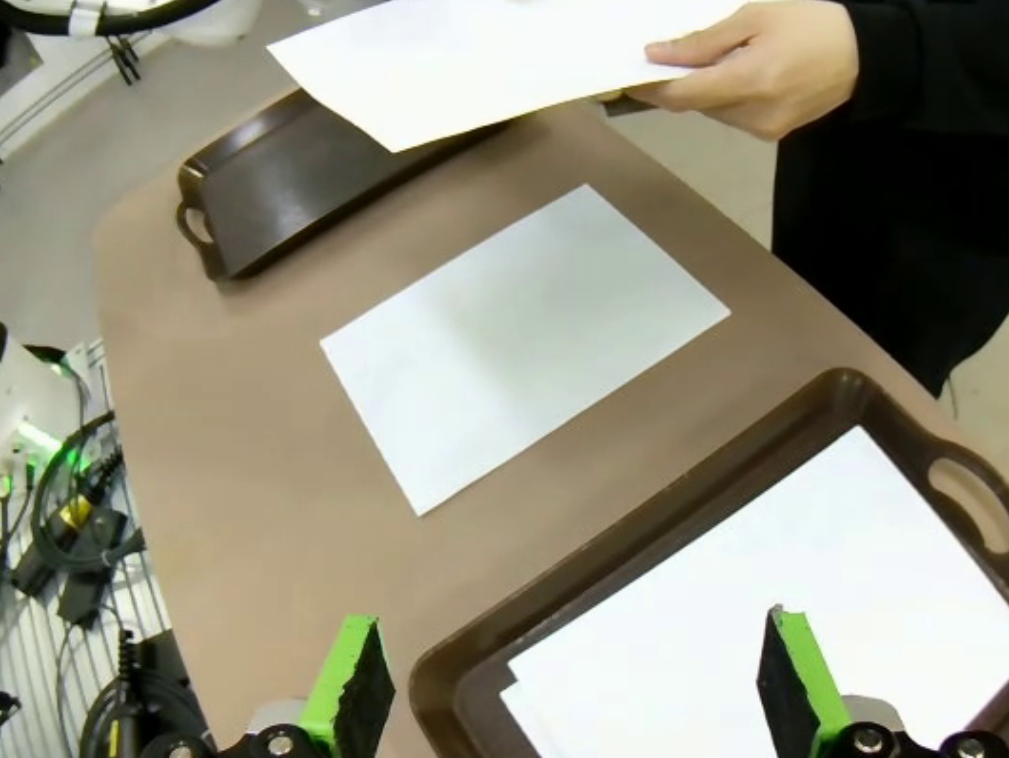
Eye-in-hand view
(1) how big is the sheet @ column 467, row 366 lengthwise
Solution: 294 mm.
